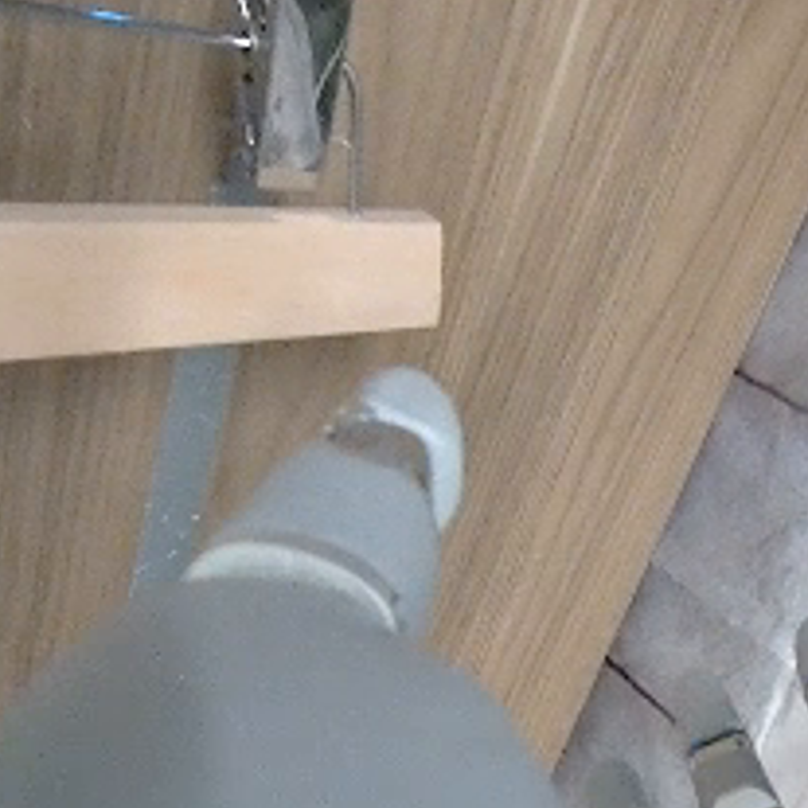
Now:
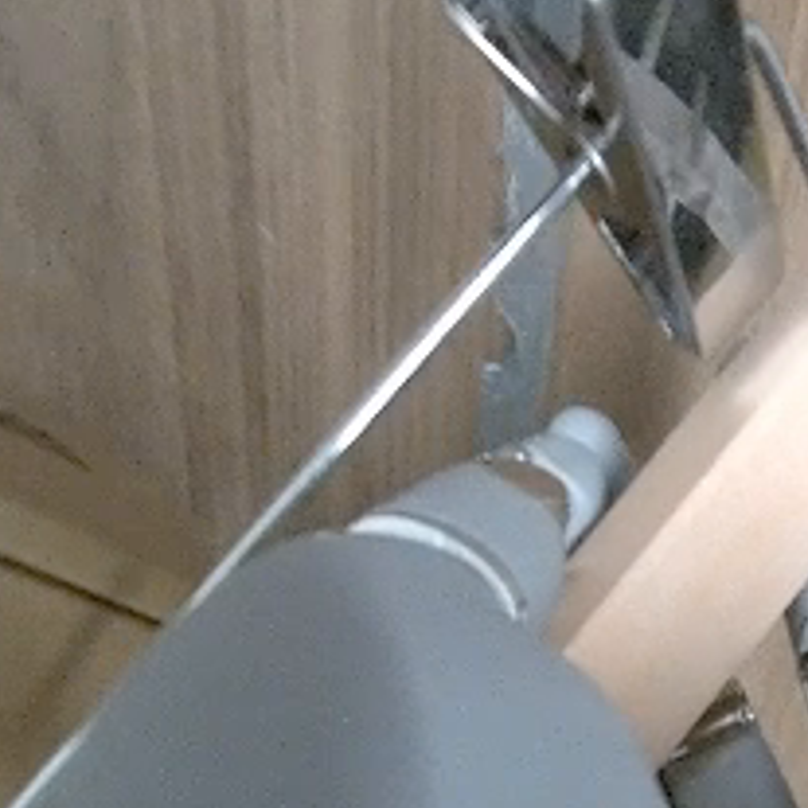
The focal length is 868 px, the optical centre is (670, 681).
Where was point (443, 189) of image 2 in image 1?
[177, 135]
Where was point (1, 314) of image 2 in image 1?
out of view
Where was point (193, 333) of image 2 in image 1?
out of view
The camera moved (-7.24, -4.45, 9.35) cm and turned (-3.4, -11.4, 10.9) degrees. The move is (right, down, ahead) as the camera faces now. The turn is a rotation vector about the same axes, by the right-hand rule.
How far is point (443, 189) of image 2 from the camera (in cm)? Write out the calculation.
Match in image 1: (177, 135)
Lens distortion: small, but non-square pixels can throw off triangulation
Depth by eye ≈ 18.0 cm
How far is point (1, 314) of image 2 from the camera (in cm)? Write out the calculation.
Match in image 1: out of view, so can't triangulate
Depth by eye ≈ 14.4 cm
